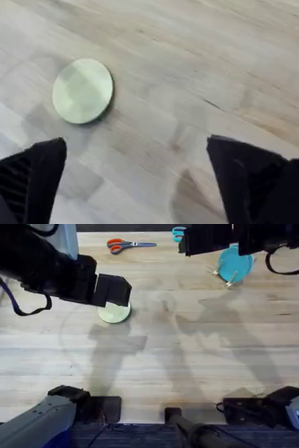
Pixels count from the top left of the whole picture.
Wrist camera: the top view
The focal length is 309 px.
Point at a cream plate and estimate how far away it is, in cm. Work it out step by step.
Position in the image: (82, 90)
Edges: (68, 121), (98, 61)
Apparent size = sqrt((98 - 68)^2 + (121 - 61)^2) = 67 px
True size ≈ 11.6 cm
Distance from the camera = focal length * true size / apparent size = 309 * 11.6 / 67 = 53.5 cm
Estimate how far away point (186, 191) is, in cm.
44.7
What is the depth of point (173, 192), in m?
0.453
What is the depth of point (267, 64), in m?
0.447
